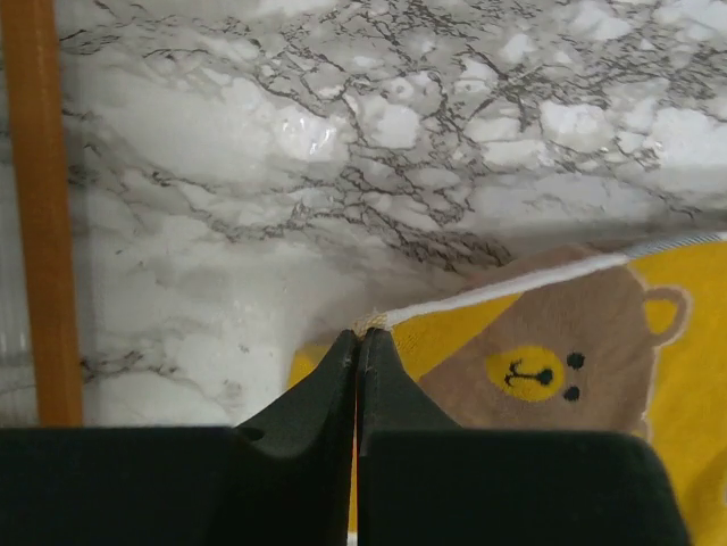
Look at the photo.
Find the distance between pixel <660, 46> and the camera.
Options: 23cm | 16cm
Answer:
23cm
Find the distance between pixel <678, 312> and the camera.
Options: 25cm | 45cm
Answer:
25cm
Find the distance between pixel <186, 158> and the camera.
Options: 24cm | 14cm | 4cm | 8cm
Answer:
24cm
Find the distance between pixel <671, 174> and the camera.
Options: 11cm | 5cm | 25cm | 2cm
Answer:
25cm
Find the distance between pixel <680, 116> and the camera.
Options: 90cm | 12cm | 47cm | 24cm
Answer:
24cm
